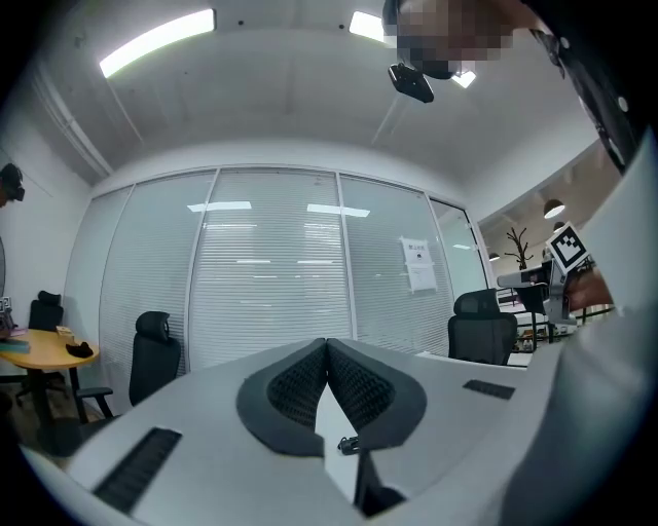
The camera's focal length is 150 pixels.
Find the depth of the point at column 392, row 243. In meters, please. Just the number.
1.228
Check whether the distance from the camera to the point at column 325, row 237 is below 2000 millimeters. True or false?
True
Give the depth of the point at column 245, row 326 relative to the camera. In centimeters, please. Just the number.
83.1
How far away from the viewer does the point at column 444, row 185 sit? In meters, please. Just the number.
1.758
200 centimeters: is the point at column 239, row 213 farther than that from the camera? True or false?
False
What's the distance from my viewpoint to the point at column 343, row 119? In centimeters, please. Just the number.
149.4
